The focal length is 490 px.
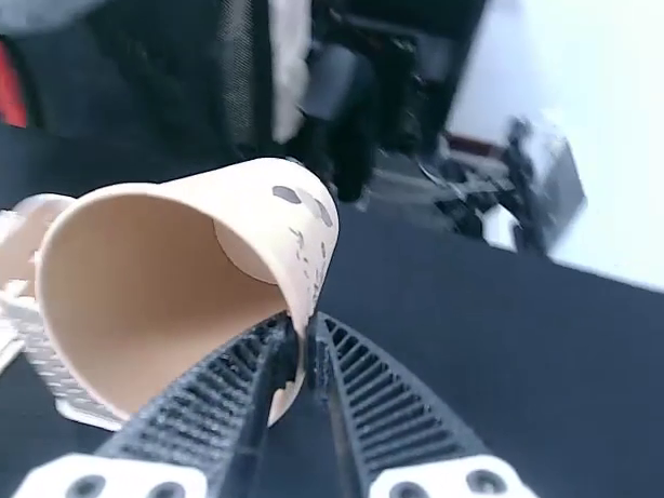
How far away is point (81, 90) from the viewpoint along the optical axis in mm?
682

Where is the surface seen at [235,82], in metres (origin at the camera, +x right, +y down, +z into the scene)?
(-0.138, -0.237, 0.697)

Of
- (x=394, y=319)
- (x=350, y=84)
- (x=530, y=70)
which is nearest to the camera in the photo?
(x=394, y=319)

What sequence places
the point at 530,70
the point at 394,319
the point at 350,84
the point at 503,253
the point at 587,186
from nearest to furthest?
the point at 394,319 < the point at 503,253 < the point at 350,84 < the point at 587,186 < the point at 530,70

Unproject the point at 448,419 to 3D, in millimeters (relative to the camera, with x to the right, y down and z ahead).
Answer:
(22, 32, 92)

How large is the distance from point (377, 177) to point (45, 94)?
108.5 centimetres

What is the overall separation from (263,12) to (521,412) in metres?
0.541

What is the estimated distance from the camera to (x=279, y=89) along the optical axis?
738mm

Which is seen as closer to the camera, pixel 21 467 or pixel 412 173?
pixel 21 467

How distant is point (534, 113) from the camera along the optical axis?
150.8 centimetres

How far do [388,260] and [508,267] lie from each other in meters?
0.121

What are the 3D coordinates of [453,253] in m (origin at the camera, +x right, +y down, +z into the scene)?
(0.124, 0.004, 0.502)

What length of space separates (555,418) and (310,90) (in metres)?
0.686

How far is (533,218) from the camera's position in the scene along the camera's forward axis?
131.9 cm

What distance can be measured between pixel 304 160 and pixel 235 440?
0.901m

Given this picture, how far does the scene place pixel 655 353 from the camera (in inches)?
17.39

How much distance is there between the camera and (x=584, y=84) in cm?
117.9

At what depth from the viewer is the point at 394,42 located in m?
1.503

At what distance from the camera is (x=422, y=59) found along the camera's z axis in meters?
1.545

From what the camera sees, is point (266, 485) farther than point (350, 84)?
No

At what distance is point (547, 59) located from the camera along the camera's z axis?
1389mm

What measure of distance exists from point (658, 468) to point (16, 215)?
1.574 ft
